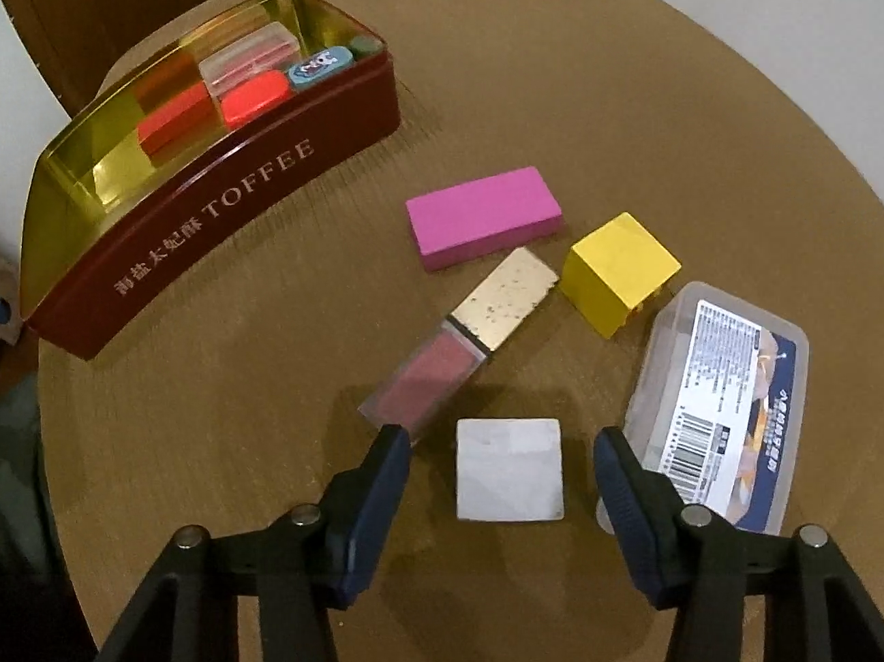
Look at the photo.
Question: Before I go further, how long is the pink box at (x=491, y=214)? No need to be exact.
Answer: 6cm

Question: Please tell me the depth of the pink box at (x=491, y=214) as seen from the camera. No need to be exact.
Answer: 17cm

